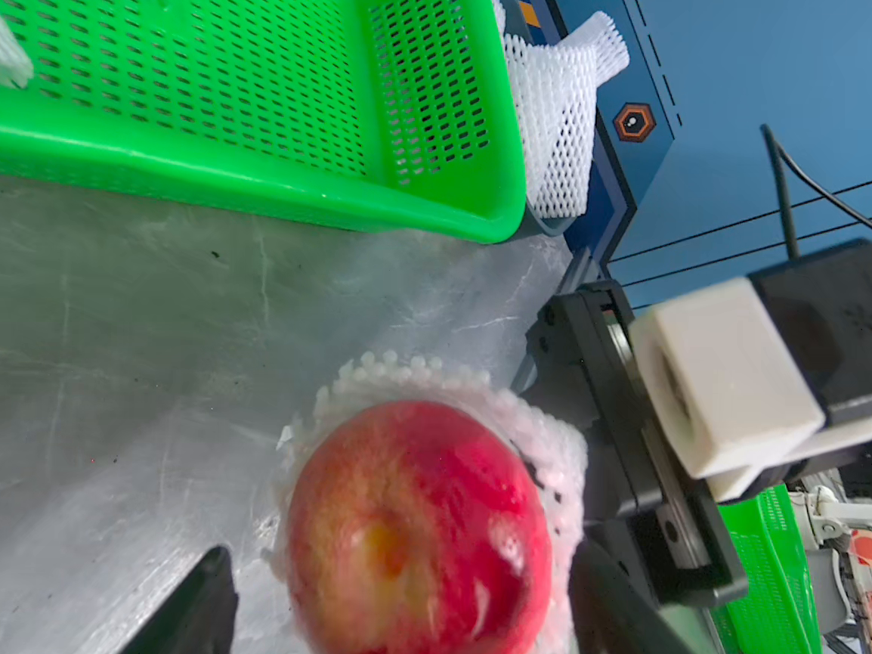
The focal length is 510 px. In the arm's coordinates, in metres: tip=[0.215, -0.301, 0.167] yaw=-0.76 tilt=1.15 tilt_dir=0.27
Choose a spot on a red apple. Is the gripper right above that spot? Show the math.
Red apple: pixel (420, 553)
Spot straight below the gripper: (407, 570)
Offset right in the image ≈ -0.001 m
Offset up in the image ≈ 0.003 m
Image right, in the arm's axes = (cos(yaw), sin(yaw)) = (cos(-0.76), sin(-0.76)) = (0.725, -0.689)
Image up, in the arm's axes = (-sin(yaw), cos(yaw)) = (0.689, 0.725)
Move = offset right · image right + offset up · image up = -0.001 · (0.725, -0.689) + 0.003 · (0.689, 0.725) = (0.001, 0.003) m
Goal = tip + move = (0.215, -0.301) + (0.001, 0.003) = (0.216, -0.298) m
Length of the move = √(0.001² + 0.003²) = 0.003 m
Lined up (within 0.02 m)? 0.003 < 0.02, so yes
